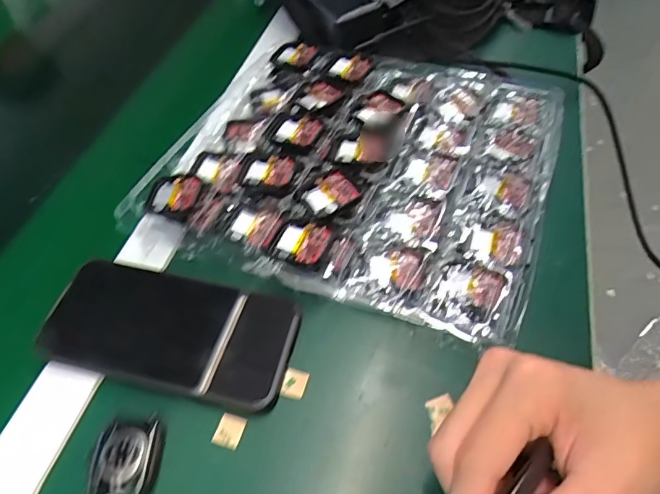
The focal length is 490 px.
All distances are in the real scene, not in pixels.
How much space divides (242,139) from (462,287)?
23.6 centimetres

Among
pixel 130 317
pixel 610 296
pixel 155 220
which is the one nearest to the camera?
pixel 130 317

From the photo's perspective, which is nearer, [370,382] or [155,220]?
[370,382]

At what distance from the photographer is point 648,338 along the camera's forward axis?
1.05m

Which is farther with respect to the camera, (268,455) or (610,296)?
(610,296)

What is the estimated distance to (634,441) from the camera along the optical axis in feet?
0.70

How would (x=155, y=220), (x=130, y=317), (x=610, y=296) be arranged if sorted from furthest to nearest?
(x=610, y=296), (x=155, y=220), (x=130, y=317)

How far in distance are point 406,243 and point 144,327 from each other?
184 millimetres

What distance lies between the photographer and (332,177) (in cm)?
37.1

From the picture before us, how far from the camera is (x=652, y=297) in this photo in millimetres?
1086

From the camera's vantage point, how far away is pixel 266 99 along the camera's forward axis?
470 millimetres

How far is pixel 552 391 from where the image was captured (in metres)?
0.22

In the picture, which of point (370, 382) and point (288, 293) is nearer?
point (370, 382)

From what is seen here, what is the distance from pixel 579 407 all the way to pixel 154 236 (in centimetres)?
29.1

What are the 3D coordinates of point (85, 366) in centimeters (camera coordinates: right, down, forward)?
(-15.4, 7.5, 31.0)

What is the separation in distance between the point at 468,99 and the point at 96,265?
32.5 cm

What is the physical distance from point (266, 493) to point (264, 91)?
1.139 ft

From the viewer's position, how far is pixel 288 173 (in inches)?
14.84

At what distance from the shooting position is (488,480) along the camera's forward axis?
8.30 inches

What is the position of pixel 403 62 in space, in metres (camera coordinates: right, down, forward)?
(0.068, -0.169, 0.449)

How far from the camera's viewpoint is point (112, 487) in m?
0.26

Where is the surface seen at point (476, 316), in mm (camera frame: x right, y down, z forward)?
(90, 43, 303)

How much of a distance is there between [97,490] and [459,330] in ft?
0.73
